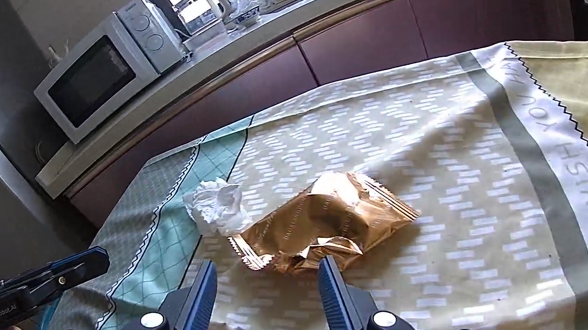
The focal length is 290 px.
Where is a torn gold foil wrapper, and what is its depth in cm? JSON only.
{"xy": [326, 230], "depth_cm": 18.2}
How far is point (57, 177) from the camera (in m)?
0.624
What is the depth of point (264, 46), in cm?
58.6
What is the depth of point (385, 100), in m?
0.270
